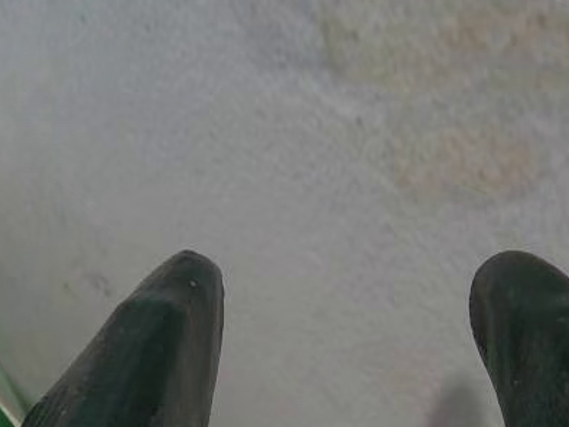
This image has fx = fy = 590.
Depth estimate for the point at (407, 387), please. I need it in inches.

6.3 in.

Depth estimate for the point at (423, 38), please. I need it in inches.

4.6 in.

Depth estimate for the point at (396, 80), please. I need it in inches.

4.9 in.

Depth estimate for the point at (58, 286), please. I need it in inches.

15.0 in.

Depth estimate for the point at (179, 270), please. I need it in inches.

3.5 in.

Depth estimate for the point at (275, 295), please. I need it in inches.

7.5 in.

